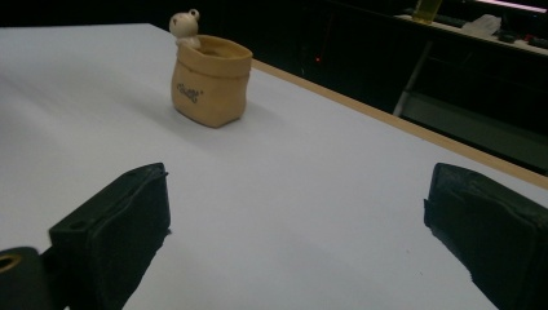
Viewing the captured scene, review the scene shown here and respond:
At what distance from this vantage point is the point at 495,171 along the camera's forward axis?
0.344 m

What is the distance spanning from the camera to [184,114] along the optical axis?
311 mm

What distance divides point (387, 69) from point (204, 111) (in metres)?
1.517

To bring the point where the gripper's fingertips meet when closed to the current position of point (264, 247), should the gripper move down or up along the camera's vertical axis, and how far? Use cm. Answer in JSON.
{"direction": "down", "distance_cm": 5.6}

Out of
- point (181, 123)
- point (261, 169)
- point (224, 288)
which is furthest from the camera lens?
point (181, 123)

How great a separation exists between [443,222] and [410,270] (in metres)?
0.134

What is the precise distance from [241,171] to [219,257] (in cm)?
9.1

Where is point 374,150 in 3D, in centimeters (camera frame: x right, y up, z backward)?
(11.8, 0.5, -32.8)

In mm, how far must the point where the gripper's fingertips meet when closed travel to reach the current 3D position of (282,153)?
176

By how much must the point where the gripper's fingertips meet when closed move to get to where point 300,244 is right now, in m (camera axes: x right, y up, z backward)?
(0.010, -0.056, -0.084)

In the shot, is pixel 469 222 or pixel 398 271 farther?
pixel 398 271

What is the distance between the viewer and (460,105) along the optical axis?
148.7 centimetres

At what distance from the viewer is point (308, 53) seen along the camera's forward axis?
1934mm

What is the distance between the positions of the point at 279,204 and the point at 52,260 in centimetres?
17.7

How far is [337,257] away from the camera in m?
0.193

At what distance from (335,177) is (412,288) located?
11.3cm

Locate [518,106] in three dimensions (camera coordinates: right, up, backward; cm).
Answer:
(119.1, 23.4, -135.3)

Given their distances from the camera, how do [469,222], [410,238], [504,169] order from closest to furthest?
1. [469,222]
2. [410,238]
3. [504,169]

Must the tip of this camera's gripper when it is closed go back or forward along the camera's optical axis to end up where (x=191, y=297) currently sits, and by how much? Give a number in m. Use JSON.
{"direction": "forward", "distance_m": 0.041}

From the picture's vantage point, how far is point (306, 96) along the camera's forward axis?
1.420 ft

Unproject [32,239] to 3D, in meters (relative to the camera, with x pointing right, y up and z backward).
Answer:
(-0.142, -0.050, -0.165)

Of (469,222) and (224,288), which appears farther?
(224,288)

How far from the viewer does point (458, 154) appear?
359mm

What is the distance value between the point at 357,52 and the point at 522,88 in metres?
0.825

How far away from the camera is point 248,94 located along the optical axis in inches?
15.60

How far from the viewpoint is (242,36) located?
57.97 inches

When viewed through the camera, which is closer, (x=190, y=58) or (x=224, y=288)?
(x=224, y=288)
